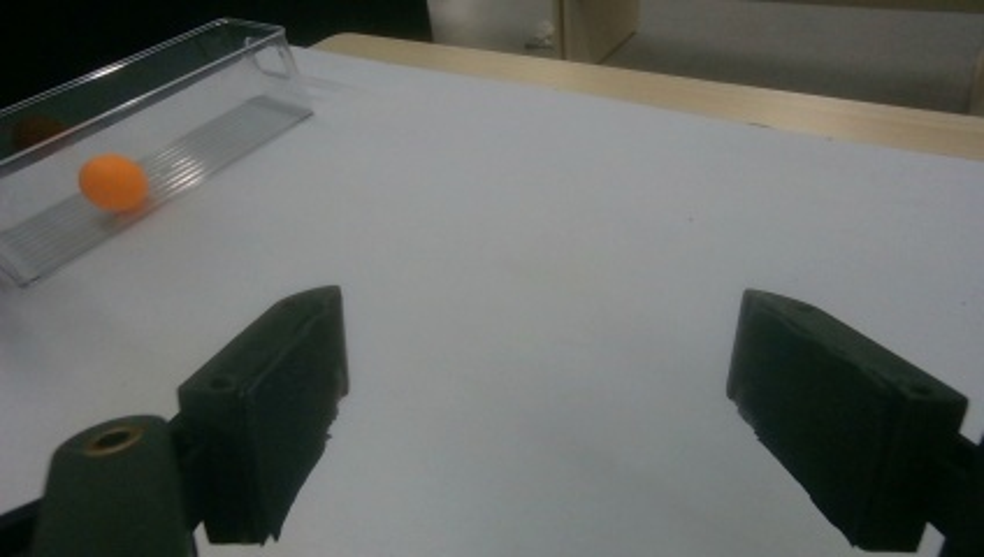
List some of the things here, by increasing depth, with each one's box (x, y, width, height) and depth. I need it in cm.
- orange ball: [79, 153, 70, 58]; 34.9 cm
- clear plastic tray: [0, 19, 311, 266]; 36.9 cm

